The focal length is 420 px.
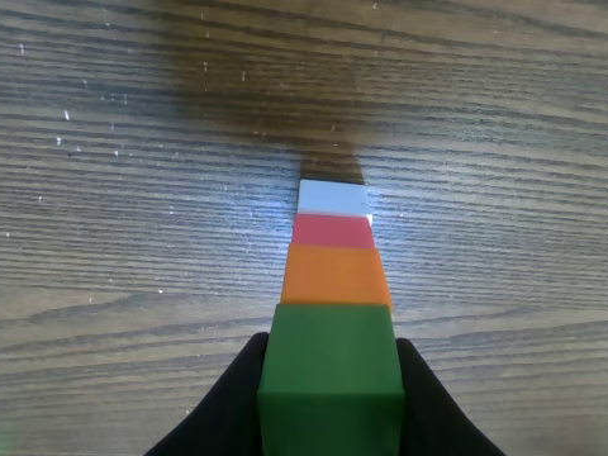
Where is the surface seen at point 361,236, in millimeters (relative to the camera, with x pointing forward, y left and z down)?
(125, -18, 3)

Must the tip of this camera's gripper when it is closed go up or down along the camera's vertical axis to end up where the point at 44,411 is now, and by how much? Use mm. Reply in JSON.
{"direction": "down", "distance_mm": 70}

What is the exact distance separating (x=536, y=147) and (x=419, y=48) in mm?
60

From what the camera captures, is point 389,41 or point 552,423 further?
point 552,423

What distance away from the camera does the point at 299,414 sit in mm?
76

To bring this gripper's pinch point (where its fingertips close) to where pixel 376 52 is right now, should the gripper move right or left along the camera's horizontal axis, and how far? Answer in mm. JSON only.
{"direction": "right", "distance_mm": 18}

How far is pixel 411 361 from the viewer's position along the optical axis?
0.082m

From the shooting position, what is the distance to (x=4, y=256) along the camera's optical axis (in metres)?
0.183

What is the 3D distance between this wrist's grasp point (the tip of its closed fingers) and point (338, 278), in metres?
0.019

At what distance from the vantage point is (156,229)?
0.174 m

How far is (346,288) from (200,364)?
13.8 centimetres

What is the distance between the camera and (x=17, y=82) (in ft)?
0.486

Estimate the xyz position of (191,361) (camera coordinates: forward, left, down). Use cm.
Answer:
(21.1, 5.6, 6.7)

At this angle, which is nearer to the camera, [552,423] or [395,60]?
[395,60]

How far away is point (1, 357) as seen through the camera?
21.2cm

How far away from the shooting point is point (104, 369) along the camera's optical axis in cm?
21.5

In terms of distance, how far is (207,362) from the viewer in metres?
0.211

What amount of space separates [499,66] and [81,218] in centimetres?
17.0

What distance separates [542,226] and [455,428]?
13.6cm

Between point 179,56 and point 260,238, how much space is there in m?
0.075

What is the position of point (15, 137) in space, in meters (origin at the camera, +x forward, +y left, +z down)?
(0.157, 0.105, -0.033)

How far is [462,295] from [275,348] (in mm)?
131

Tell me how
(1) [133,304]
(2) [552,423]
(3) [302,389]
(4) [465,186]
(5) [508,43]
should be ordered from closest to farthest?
1. (3) [302,389]
2. (5) [508,43]
3. (4) [465,186]
4. (1) [133,304]
5. (2) [552,423]

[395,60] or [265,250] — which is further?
[265,250]

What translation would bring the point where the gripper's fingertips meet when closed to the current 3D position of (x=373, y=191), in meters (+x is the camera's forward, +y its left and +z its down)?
(0.066, -0.021, -0.044)

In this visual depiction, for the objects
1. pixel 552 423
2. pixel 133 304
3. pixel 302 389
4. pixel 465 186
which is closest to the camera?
pixel 302 389

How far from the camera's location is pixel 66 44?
14.2 cm
